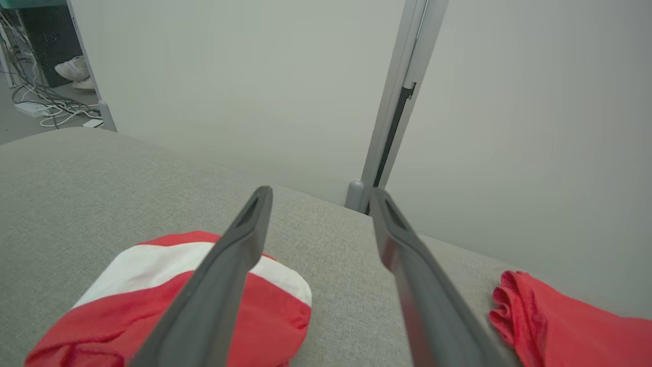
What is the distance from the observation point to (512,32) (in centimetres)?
38.3

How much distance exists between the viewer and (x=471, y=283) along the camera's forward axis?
28.0cm

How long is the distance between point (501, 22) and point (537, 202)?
350 mm

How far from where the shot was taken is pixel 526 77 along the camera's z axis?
403mm

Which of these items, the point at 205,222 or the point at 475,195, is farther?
the point at 475,195

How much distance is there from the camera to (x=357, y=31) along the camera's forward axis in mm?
466

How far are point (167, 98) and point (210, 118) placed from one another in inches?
6.39

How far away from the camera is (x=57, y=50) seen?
4.765 ft

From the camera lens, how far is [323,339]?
8.07 inches

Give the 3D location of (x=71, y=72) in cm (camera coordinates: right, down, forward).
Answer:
(-151.6, -65.1, 142.6)

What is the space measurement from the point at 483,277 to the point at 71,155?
24.67 inches

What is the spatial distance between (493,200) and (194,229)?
56.7 cm

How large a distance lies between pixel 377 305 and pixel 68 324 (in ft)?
0.726

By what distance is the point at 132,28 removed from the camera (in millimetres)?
663

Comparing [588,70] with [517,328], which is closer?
[517,328]

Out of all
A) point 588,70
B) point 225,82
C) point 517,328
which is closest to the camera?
point 517,328

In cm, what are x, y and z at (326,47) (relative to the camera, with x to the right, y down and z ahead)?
(0.6, -26.9, 50.0)

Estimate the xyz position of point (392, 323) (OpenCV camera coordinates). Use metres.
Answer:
(0.063, 0.131, 0.225)

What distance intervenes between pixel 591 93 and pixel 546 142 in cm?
9.7

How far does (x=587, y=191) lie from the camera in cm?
44.6

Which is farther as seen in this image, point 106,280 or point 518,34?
point 518,34

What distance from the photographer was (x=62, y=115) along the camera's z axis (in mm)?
1222

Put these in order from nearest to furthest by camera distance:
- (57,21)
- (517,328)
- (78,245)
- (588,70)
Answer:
1. (517,328)
2. (78,245)
3. (588,70)
4. (57,21)
